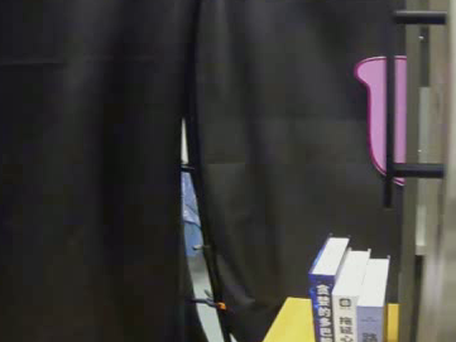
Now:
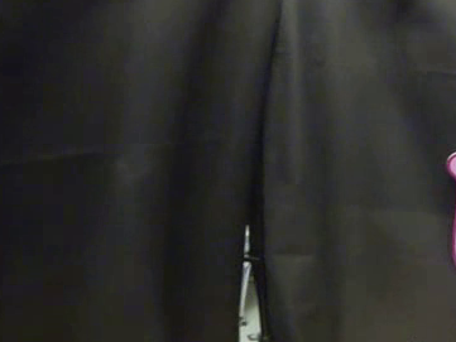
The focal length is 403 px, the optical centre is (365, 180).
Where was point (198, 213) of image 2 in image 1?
[135, 119]
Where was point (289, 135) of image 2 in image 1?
[216, 60]
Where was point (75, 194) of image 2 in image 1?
[35, 91]
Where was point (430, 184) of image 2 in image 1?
[345, 95]
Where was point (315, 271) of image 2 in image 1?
[246, 179]
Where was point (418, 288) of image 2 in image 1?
[341, 189]
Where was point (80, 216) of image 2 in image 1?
[38, 107]
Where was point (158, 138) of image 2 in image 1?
[99, 53]
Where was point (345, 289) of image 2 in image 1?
[276, 197]
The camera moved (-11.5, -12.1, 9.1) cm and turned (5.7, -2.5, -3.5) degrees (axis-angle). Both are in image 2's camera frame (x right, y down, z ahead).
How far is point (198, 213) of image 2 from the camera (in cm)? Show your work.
In image 1: (135, 119)
Lens distortion: too large to triangulate
Depth: about 48.6 cm
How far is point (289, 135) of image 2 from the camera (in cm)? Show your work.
In image 1: (216, 60)
Lens distortion: too large to triangulate
Depth: about 65.4 cm
